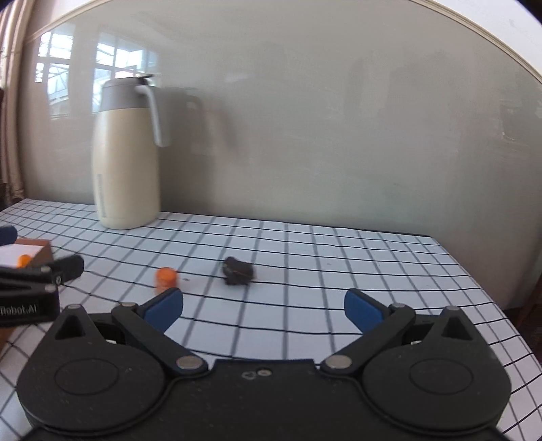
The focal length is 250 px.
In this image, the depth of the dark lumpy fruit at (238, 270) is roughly 29.1 cm.
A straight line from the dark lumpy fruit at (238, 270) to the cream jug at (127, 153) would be 28.1 cm long.
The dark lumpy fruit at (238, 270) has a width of 3.9 cm.
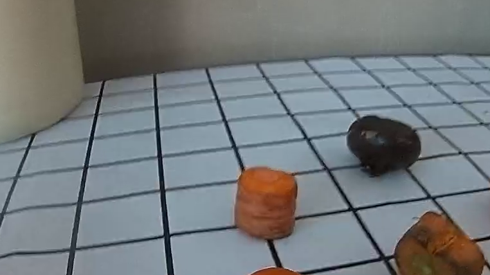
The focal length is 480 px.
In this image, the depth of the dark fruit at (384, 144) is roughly 26.0 cm.
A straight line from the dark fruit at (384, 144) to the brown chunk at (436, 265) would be 9.9 cm long.
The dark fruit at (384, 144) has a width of 4.0 cm.
